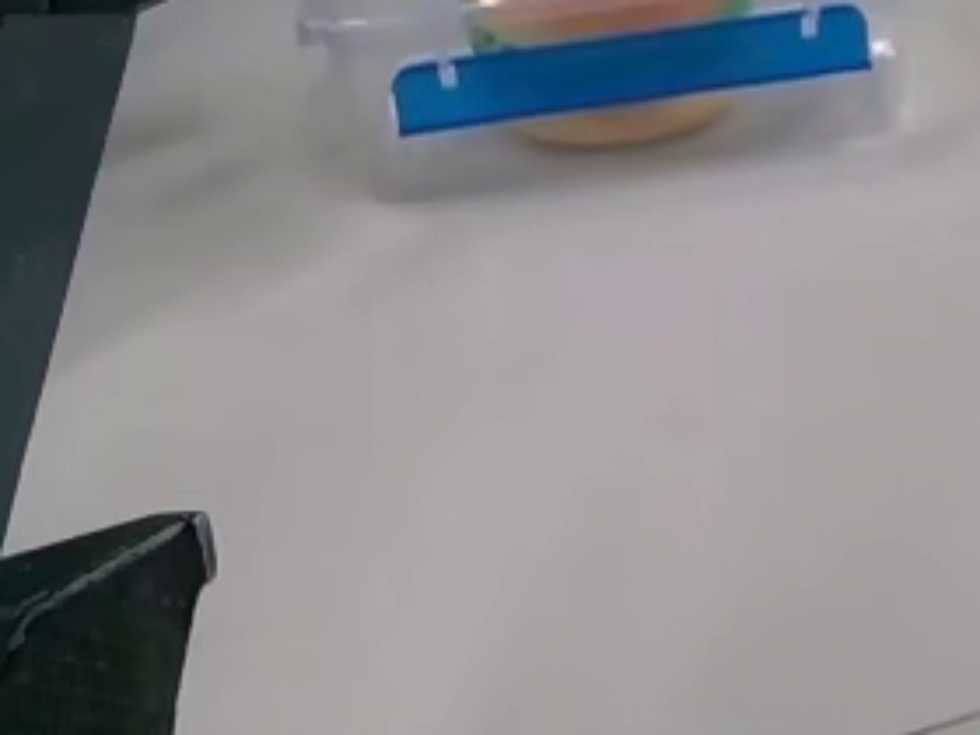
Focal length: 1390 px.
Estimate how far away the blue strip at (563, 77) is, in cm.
42.9
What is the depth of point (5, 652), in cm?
7.1
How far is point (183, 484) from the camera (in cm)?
36.2
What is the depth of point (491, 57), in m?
0.426
